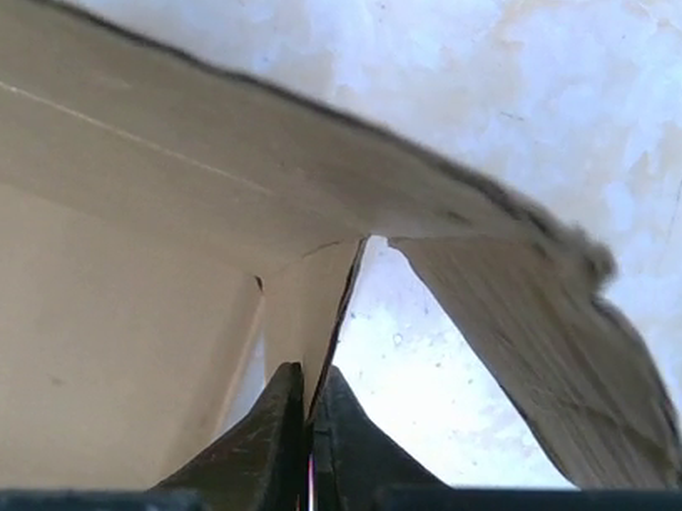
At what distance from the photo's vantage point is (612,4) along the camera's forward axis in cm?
34.1

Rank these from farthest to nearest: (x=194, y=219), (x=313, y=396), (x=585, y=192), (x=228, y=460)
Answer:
(x=585, y=192)
(x=194, y=219)
(x=313, y=396)
(x=228, y=460)

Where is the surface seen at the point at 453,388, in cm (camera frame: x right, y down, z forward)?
(5.9, 7.0, 34.5)

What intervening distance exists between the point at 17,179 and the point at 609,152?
300mm

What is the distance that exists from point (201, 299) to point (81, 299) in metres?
0.061

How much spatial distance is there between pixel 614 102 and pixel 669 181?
5.0cm

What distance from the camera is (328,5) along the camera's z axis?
0.336m

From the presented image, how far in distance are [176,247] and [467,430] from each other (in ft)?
0.590

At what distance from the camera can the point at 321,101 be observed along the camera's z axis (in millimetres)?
336

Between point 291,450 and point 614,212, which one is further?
point 614,212

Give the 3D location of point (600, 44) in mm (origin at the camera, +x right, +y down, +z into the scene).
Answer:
(132, -107, 341)

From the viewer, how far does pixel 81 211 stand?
325 millimetres

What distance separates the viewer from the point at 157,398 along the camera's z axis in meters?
0.330

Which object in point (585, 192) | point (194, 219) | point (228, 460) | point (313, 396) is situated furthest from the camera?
point (585, 192)

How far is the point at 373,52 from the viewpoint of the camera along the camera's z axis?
0.337 meters

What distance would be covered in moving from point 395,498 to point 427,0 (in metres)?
0.336

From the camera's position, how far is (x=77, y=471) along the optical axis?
1.073 ft

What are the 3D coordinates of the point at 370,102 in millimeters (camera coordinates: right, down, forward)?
(15, -77, 338)

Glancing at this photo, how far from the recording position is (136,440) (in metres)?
0.330

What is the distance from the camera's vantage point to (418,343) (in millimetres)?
344

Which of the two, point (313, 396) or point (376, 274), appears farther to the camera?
point (376, 274)

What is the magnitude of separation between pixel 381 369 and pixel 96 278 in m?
0.154

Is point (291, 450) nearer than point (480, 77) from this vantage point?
Yes
